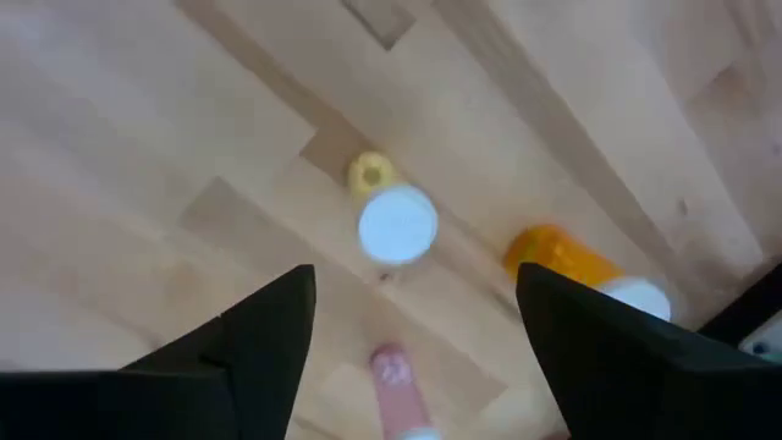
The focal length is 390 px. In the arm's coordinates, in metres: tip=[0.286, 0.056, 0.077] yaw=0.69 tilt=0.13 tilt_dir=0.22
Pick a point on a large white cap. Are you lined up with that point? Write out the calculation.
Large white cap: pixel (397, 221)
Where the gripper would land: (415, 246)
Gap right in the picture: about -0.005 m
Gap up in the picture: about 0.009 m
Picture right, in the arm's axes = (cos(yaw), sin(yaw)) = (cos(0.69), sin(0.69)) = (0.771, 0.637)
Picture up, in the arm's axes = (-sin(yaw), cos(yaw)) = (-0.637, 0.771)
Move = gap right * picture right + gap up * picture up = -0.005 * (0.771, 0.637) + 0.009 * (-0.637, 0.771) = (-0.010, 0.004) m
Goal = tip + move = (0.286, 0.056) + (-0.010, 0.004) = (0.276, 0.060) m
Distance to move = sqrt((-0.010)^2 + 0.004^2) = 0.011 m
Lined up (within 0.02 m)? 0.011 < 0.02, so yes
